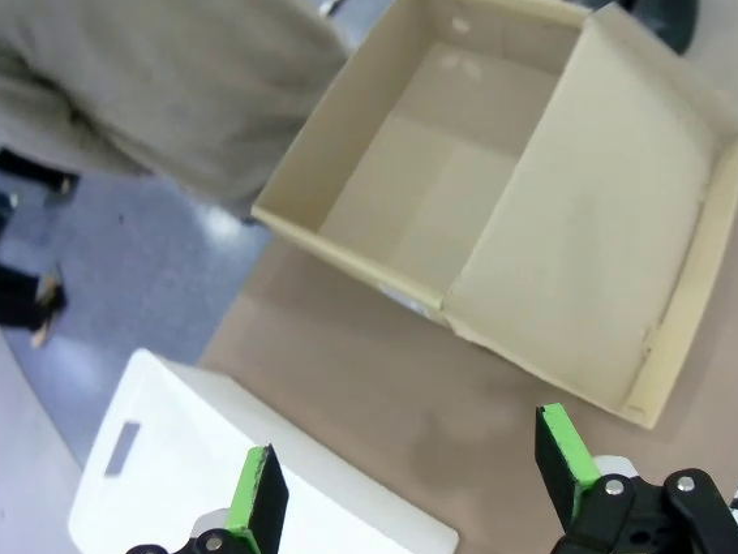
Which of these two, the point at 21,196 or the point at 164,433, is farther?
the point at 21,196

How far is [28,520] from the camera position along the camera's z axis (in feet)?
6.28

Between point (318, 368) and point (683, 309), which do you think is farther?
point (318, 368)

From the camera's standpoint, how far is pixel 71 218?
227.5 cm

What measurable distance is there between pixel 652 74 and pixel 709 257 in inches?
7.55

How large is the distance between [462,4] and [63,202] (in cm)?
266.8

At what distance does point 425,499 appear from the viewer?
43.6 cm

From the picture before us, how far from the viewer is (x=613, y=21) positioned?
1.220 feet

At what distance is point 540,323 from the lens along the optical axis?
0.37m

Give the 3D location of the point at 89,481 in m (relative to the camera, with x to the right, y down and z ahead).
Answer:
(-0.307, 0.223, 0.421)

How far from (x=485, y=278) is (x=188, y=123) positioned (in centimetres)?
39.7

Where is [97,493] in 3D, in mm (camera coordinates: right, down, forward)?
(-302, 238, 426)

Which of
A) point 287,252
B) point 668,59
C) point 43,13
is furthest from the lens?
point 287,252

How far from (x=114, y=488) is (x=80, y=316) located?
78.87 inches

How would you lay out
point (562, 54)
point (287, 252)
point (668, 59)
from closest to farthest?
point (668, 59) → point (562, 54) → point (287, 252)

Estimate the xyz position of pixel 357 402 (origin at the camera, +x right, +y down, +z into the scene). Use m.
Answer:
(-0.012, 0.132, 0.487)

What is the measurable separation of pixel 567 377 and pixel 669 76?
325mm

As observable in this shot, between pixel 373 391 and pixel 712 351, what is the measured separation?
35.4 centimetres

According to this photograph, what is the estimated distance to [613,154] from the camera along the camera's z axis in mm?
379

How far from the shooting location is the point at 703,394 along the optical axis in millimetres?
370

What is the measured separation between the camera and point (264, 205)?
0.46 meters

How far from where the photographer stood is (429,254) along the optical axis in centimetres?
50.1

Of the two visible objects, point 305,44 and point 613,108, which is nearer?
point 613,108
